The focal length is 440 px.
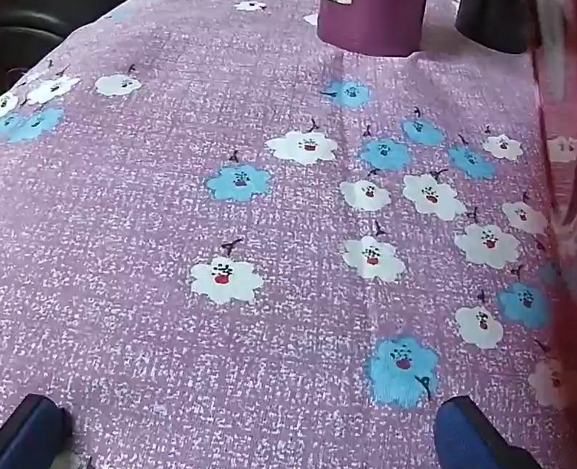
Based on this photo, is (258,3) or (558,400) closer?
(558,400)

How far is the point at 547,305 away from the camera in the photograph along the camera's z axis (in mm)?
139

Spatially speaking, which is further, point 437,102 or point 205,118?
point 437,102

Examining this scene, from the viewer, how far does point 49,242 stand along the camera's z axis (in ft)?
0.44

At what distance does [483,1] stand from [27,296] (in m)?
0.32

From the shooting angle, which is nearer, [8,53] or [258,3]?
[258,3]

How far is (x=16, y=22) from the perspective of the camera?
90.9 cm

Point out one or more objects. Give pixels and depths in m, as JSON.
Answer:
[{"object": "purple floral tablecloth", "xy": [178, 216], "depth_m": 0.150}]

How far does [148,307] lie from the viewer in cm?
12.5

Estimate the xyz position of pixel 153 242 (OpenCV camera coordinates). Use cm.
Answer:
(-4.4, 0.2, 14.1)

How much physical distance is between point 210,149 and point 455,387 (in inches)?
4.95

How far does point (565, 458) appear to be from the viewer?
0.10 m

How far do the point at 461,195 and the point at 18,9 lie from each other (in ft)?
4.00

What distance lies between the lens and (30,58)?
3.190 feet

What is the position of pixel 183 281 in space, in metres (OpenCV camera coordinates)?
(-0.032, 0.014, 0.133)

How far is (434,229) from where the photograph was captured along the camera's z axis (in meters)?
0.16

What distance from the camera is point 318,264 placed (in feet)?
0.47

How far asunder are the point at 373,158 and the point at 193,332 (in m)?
0.10
